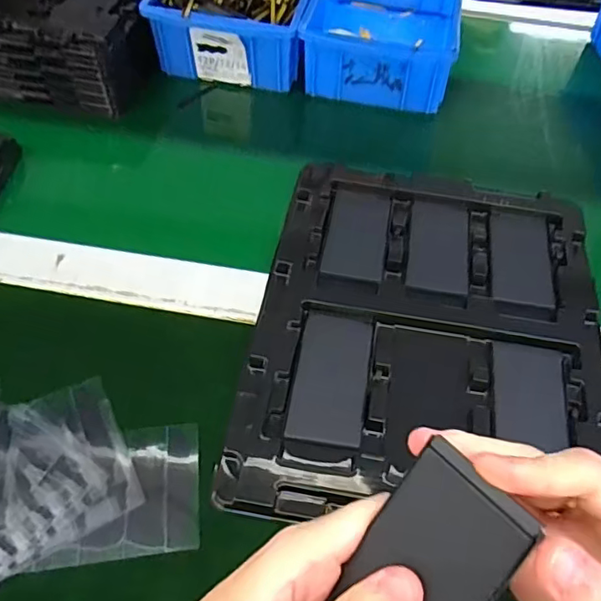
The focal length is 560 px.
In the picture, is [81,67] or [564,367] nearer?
[564,367]

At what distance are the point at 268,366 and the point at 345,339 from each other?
0.174 feet

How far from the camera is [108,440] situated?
1.069 ft

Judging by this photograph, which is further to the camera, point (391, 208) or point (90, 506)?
point (391, 208)

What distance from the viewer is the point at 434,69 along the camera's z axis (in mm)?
478

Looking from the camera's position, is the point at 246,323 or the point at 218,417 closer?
the point at 218,417

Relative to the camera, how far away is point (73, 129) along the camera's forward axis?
0.553 meters

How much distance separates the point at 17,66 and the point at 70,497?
0.379 meters

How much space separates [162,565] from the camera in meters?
0.283

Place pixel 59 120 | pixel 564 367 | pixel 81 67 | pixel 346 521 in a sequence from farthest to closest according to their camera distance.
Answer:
1. pixel 59 120
2. pixel 81 67
3. pixel 564 367
4. pixel 346 521

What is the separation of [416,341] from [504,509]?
198 millimetres

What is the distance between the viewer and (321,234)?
415 millimetres

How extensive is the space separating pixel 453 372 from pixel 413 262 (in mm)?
91

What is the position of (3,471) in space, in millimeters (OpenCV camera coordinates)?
(-160, 93, 312)

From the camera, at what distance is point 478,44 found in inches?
41.99

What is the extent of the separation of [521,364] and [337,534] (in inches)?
7.98

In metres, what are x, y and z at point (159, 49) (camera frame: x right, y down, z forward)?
(-0.126, -0.225, 0.521)

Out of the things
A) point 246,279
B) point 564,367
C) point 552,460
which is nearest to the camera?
point 552,460

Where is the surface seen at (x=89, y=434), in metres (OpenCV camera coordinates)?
(-0.120, 0.077, 0.328)

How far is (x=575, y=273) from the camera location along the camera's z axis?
15.36 inches

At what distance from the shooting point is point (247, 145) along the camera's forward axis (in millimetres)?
581

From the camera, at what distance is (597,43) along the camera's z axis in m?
0.585

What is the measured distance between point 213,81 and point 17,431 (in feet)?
1.185
